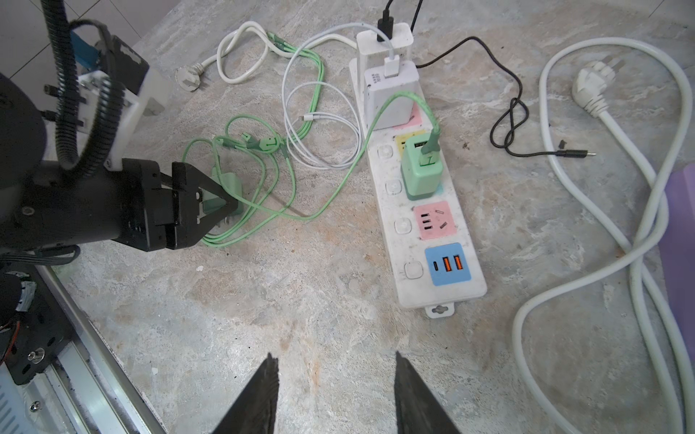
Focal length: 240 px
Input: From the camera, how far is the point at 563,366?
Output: It's about 217 mm away.
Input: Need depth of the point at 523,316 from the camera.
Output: Looks like 226 mm.
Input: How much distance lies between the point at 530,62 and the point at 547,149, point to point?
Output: ~135 mm
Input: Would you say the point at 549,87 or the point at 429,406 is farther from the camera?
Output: The point at 549,87, by depth.
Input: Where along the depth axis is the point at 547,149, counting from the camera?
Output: Roughly 265 mm.
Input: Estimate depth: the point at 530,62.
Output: It's 316 mm away.
